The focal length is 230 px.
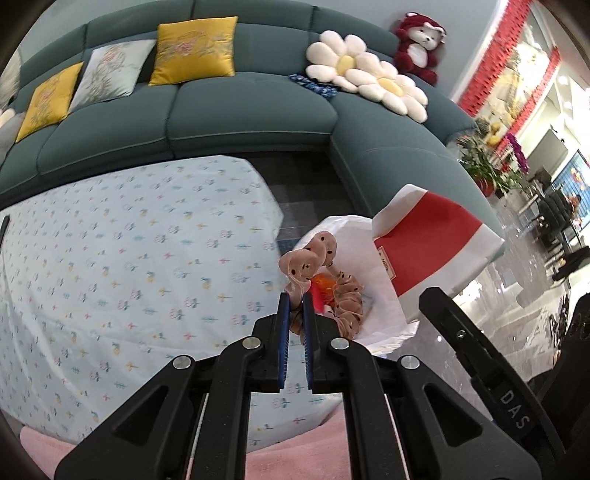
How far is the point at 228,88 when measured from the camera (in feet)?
2.62

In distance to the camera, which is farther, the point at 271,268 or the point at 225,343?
the point at 271,268

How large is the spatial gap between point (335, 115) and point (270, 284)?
2.816 ft

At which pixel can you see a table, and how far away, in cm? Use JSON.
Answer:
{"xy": [122, 258], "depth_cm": 31.7}

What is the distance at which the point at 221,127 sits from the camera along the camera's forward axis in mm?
757

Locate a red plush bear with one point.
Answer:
(419, 45)

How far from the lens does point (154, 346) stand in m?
0.26

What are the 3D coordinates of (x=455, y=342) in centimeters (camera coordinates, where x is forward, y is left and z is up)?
(9.3, -8.8, -5.6)

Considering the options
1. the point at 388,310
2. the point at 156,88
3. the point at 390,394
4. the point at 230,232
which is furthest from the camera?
the point at 156,88

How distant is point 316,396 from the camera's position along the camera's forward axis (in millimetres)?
278

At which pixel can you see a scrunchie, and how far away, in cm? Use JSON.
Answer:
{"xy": [316, 254], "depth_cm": 13.9}

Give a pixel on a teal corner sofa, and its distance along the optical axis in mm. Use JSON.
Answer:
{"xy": [207, 111], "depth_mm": 721}

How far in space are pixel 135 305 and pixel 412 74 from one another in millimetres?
2014

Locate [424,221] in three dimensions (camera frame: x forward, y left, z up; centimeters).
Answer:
(14.3, -9.2, 1.3)

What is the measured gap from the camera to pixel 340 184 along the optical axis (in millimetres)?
1237

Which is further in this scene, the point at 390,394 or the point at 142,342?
the point at 142,342

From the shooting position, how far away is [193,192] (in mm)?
427

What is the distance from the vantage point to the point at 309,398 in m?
0.28

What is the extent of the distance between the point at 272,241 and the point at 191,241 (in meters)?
0.14

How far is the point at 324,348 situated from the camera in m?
0.08

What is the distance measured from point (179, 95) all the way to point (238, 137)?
1.237 feet
